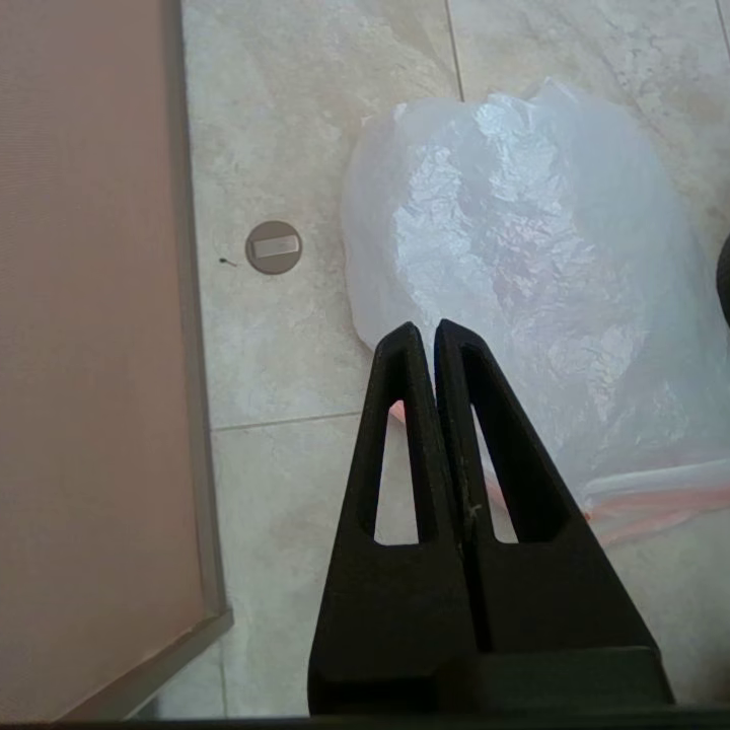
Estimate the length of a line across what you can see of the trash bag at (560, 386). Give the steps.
Physical size ≈ 41.6 cm
Endpoints: (474, 104), (608, 541)
Size in the image = √((608 − 474)² + (541 − 104)²) = 457 px
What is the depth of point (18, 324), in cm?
35.4
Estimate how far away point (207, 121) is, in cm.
73.3
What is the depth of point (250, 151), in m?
0.73
